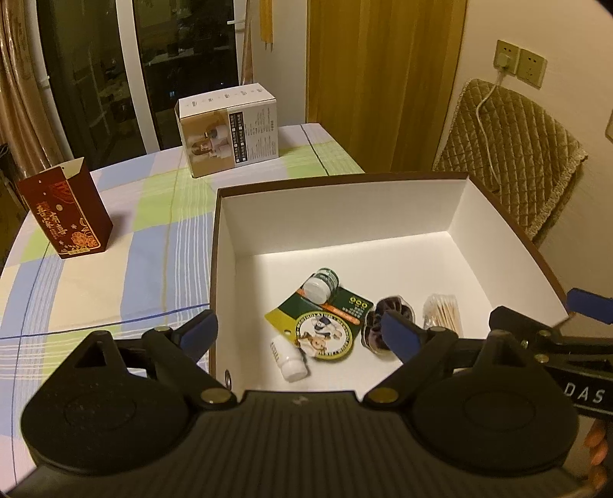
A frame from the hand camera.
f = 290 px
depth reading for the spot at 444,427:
1.8 inches
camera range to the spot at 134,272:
15.0 inches
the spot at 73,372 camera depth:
2.1 inches
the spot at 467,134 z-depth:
27.5 inches
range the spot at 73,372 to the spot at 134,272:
14.8 inches
